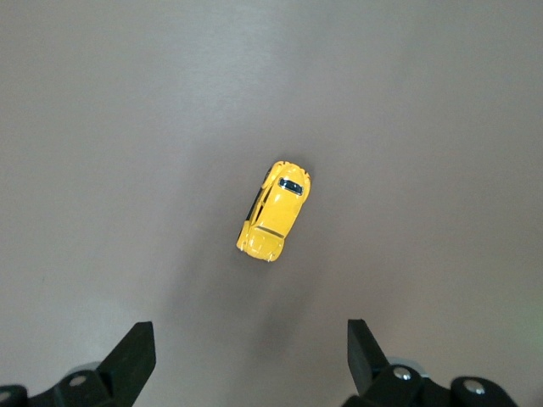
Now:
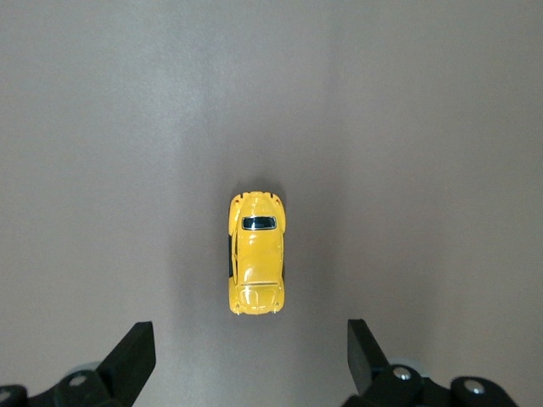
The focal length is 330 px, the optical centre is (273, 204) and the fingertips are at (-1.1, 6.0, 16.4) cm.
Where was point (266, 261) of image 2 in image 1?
[283, 216]
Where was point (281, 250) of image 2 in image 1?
[296, 214]
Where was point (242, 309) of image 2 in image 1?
[245, 247]
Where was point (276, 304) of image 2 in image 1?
[272, 255]
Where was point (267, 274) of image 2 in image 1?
[280, 226]
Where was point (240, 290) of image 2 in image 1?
[252, 231]
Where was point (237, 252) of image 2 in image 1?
[266, 200]
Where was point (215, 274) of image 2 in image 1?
[236, 213]
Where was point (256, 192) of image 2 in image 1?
[295, 165]
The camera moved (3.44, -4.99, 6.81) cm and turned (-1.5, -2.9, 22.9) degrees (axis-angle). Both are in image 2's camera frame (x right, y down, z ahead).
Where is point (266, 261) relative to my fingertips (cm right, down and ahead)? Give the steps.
Match in image 1: (283, 216)
Lens distortion: small
With the camera's turn undone = (283, 216) rotated by (1.5, 2.9, -22.9) degrees = (302, 199)
Shift in y = 199 - 261 = -62 px
Pixels from centre = 199 - 204 = -5 px
Depth = (focal length · move down - pixels from centre · move ahead) / shift = (330 · (-4.99) - (-5) · 6.81) / (-62) = (-1646.7 - (-34.05)) / (-62) = -1612.65 / (-62) = 26.0 cm
Right of the camera = (x - centre x) · depth / focal length = (266 - 273) · 26.0 / 330 = -0.6 cm
Down from the camera = (y - centre y) · depth / focal length = (261 - 204) · 26.0 / 330 = 4.5 cm
Offset = (right, down, depth) - fingertips = (-0.6, 4.5, 26.0) - (-1.1, 6.0, 16.4) = (0.5, -1.5, 9.6) cm
Would closing now pinch that exact spot? no
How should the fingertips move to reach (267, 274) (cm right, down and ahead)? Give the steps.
Match in image 1: (280, 226)
Lens distortion: small
With the camera's turn undone = (280, 226) rotated by (1.5, 2.9, -22.9) degrees = (303, 210)
Shift in y = 210 - 274 = -64 px
Pixels from centre = 210 - 204 = 6 px
Depth = (focal length · move down - pixels from centre · move ahead) / shift = (330 · (-4.99) - 6 · 6.81) / (-64) = (-1646.7 - 40.86) / (-64) = -1687.56 / (-64) = 26.4 cm
Right of the camera = (x - centre x) · depth / focal length = (267 - 273) · 26.4 / 330 = -0.5 cm
Down from the camera = (y - centre y) · depth / focal length = (274 - 204) · 26.4 / 330 = 5.6 cm
Offset = (right, down, depth) - fingertips = (-0.5, 5.6, 26.4) - (-1.1, 6.0, 16.4) = (0.6, -0.4, 10.0) cm
Would closing now pinch that exact spot? no
